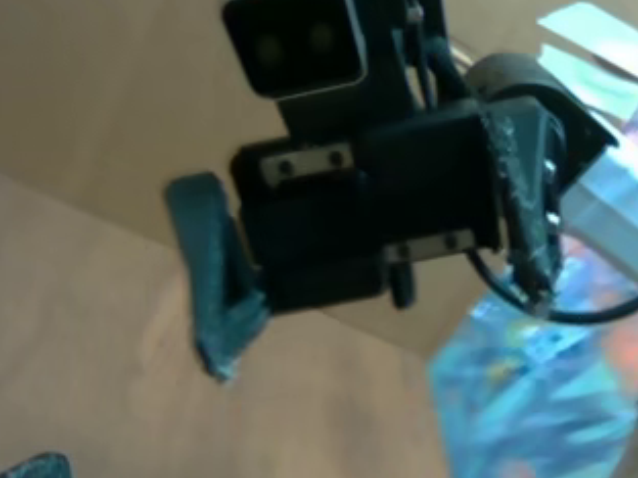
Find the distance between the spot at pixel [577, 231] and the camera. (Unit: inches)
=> ~14 inches
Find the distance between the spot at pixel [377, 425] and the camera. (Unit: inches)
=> ~35 inches
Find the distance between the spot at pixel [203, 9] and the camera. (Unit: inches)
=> ~33 inches
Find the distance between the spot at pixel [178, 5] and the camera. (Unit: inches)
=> ~32 inches
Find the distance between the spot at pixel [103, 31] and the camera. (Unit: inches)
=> ~33 inches
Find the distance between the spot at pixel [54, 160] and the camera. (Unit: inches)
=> ~36 inches
